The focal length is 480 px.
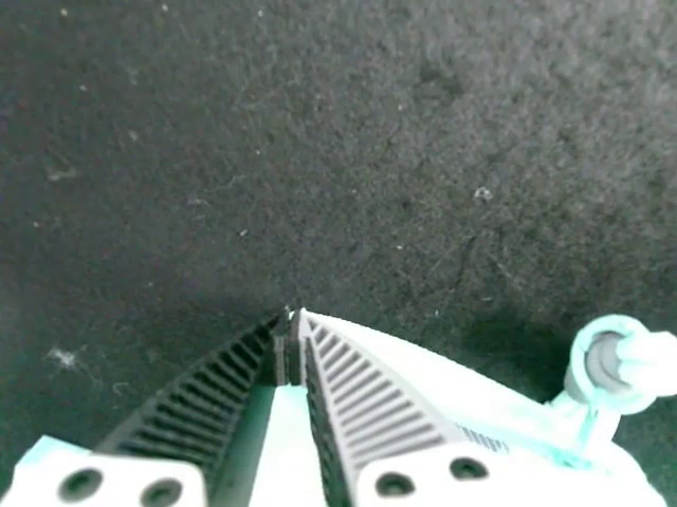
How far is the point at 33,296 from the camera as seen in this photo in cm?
15.1

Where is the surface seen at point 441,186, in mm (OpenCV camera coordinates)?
(32, -17, 134)

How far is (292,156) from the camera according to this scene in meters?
0.13

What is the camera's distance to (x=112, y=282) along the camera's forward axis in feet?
0.48

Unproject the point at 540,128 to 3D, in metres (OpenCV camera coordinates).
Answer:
(0.056, -0.031, 0.128)

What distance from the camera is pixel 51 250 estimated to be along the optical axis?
145mm

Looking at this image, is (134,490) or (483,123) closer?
(134,490)

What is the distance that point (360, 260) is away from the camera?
14.2 cm

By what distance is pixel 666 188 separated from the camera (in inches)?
5.18

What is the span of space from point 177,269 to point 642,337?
0.13 m

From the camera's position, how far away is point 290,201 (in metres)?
0.14

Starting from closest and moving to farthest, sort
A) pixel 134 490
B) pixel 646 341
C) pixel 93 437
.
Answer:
pixel 134 490 → pixel 646 341 → pixel 93 437

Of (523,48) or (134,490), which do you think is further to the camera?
(523,48)

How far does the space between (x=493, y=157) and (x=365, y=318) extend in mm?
60

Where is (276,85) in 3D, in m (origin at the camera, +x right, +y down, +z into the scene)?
(-0.013, -0.042, 0.126)

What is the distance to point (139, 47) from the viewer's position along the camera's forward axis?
0.403 feet

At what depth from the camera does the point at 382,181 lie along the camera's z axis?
0.440 ft

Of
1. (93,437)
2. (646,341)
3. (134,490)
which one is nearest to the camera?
(134,490)

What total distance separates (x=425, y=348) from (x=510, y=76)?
0.08 metres

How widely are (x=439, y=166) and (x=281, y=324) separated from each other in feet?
0.20

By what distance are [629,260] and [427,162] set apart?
66 mm

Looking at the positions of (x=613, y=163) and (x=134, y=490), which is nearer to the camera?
(x=134, y=490)
